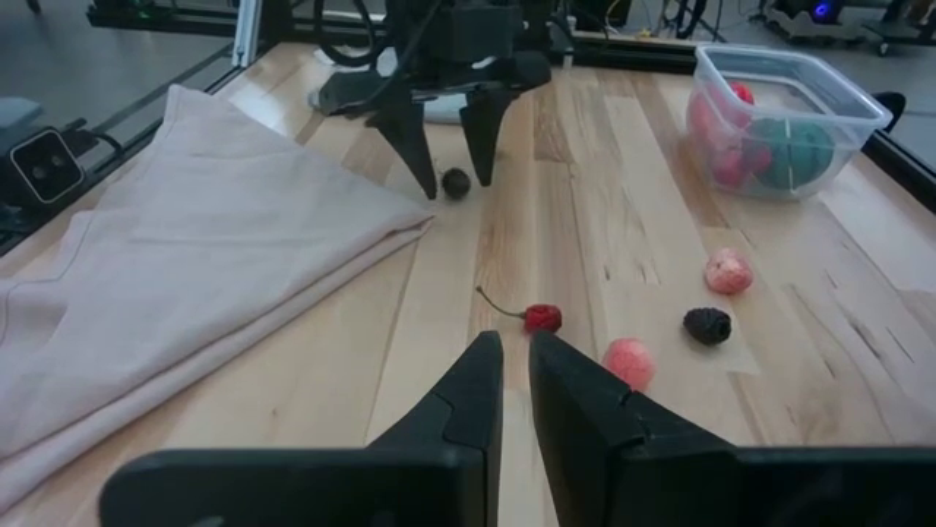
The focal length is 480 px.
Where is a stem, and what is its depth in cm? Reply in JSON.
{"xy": [478, 290], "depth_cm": 31.3}
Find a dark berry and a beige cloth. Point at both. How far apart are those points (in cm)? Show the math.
Dark berry: pixel (707, 321), depth ~ 28.3 cm
Beige cloth: pixel (239, 226), depth ~ 34.1 cm
Offset in the image plane ~ 31.5 cm
Depth offset = 34.1 - 28.3 = 5.8 cm
Straight-line distance = sqrt(offset in the image plane**2 + depth offset**2) = sqrt(31.5**2 + 5.8**2) = 32.0 cm
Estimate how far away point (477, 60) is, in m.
0.309
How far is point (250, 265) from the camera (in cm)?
31.0
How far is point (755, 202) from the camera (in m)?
0.416
